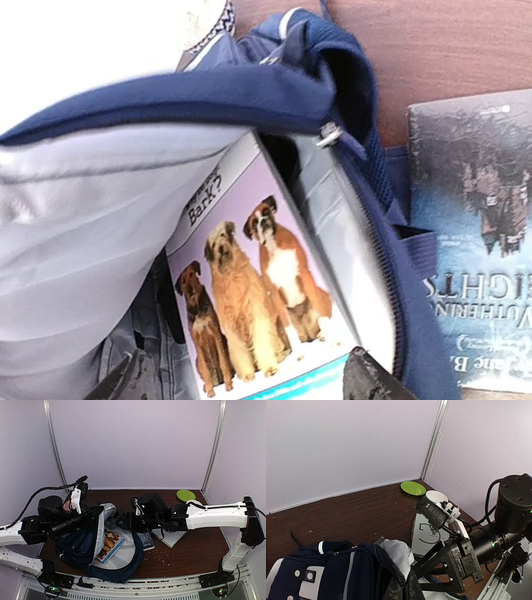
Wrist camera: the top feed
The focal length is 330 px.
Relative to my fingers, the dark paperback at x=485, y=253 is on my right.
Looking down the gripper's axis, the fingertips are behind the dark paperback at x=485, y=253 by 83 millimetres.
